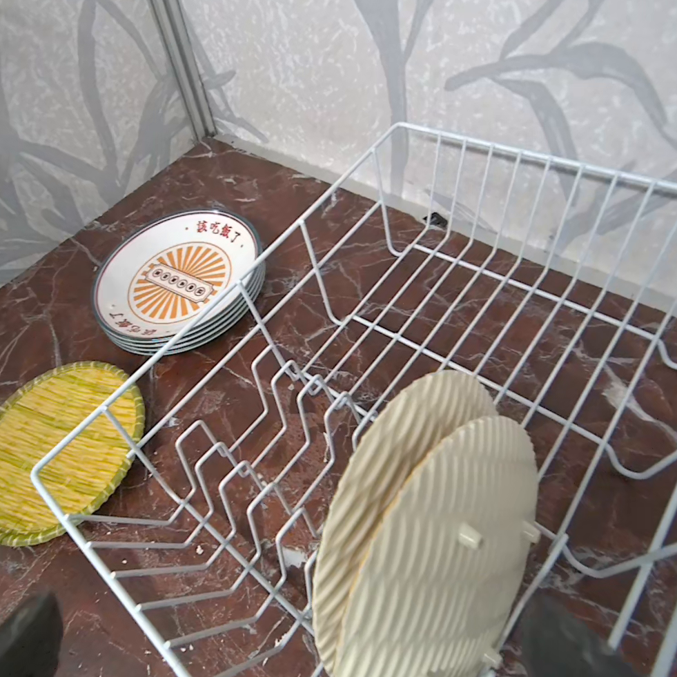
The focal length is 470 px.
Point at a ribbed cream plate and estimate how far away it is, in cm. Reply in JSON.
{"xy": [446, 397], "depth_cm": 24.3}
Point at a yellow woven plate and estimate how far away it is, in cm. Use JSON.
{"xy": [45, 409], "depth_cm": 48.3}
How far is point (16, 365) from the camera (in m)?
0.550
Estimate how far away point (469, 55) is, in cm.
44.9
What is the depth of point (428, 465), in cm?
21.2
